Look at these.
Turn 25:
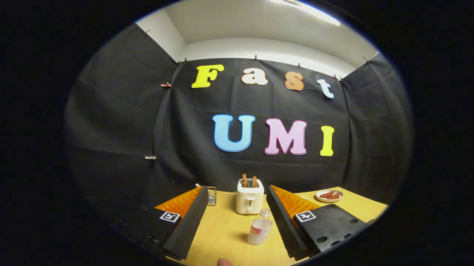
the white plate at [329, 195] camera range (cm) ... 55.5
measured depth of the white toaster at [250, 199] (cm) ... 44.4
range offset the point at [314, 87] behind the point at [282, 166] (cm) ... 16.7
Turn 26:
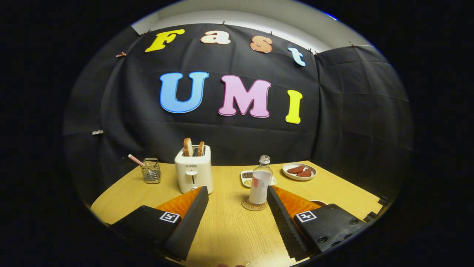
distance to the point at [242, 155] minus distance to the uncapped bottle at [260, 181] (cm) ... 50.1
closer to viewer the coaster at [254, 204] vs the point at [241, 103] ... coaster at [254, 204]
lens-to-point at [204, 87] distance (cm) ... 66.0
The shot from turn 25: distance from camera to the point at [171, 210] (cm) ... 7.7
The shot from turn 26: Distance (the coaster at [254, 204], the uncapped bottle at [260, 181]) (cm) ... 11.2
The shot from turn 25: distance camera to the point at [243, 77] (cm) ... 100.0
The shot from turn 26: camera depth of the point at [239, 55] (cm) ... 69.8
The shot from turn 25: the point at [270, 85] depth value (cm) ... 99.2
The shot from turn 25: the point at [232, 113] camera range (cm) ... 91.8
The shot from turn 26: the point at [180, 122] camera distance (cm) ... 64.3
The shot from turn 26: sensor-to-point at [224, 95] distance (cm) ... 71.2
